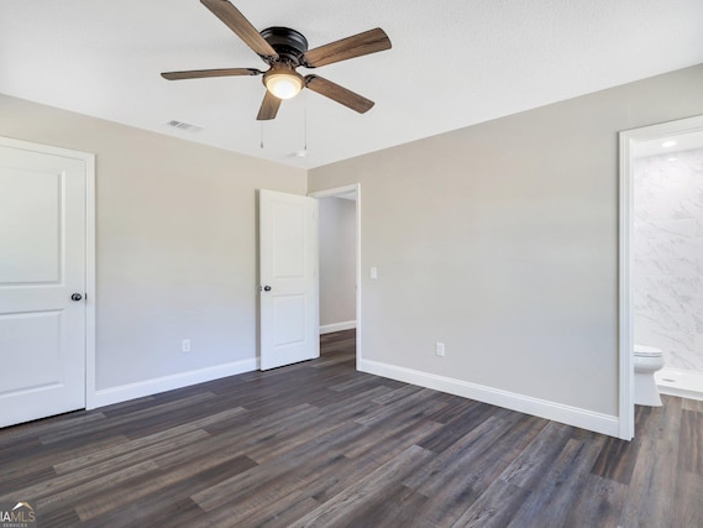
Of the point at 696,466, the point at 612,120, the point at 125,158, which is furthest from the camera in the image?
the point at 125,158

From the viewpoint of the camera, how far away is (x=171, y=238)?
3.53m

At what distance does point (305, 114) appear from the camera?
118 inches

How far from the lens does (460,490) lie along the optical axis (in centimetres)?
198

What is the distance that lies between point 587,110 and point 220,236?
349 centimetres

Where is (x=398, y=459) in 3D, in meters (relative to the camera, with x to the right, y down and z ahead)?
(0.30, 1.23, 2.29)

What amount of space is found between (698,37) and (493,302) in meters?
2.09

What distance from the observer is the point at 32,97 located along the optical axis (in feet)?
8.93

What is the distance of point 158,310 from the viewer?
3445 mm

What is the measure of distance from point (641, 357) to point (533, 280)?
1.18m

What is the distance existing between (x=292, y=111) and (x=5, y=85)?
1983 millimetres

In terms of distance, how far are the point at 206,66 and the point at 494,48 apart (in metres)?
1.75

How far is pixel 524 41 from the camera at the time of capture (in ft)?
6.67

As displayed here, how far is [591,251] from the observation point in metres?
2.67

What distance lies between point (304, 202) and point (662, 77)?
3.44m

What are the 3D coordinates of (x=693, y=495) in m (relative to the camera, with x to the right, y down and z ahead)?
(1.80, 1.22, 1.90)

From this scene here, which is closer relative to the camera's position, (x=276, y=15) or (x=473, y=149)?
(x=276, y=15)

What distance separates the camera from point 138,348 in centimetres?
333

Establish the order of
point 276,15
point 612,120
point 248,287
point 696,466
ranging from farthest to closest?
point 248,287 → point 612,120 → point 696,466 → point 276,15

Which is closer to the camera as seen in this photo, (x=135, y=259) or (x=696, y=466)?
(x=696, y=466)

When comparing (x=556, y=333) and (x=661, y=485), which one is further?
(x=556, y=333)

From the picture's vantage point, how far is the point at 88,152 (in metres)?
3.06

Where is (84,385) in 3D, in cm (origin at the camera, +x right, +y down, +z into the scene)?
(-222, 101, 304)
